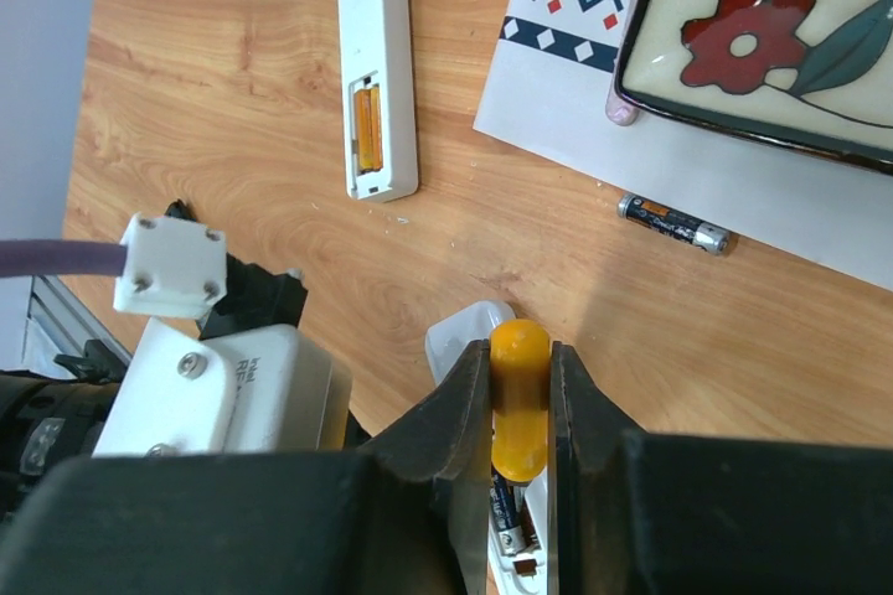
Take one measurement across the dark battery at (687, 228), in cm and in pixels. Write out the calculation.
Physical size: about 4.2 cm
Edges: (621, 202), (727, 245)
Size in the image = sqrt((727 - 621)^2 + (245 - 202)^2) = 114 px
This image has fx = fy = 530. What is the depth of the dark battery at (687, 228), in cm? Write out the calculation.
Distance = focal length * physical size / size in the image = 530 * 4.2 / 114 = 19.5 cm
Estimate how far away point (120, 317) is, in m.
0.497
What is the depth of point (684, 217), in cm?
19.4
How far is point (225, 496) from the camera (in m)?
0.033
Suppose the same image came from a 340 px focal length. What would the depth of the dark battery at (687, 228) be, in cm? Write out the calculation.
Distance = focal length * physical size / size in the image = 340 * 4.2 / 114 = 12.5 cm
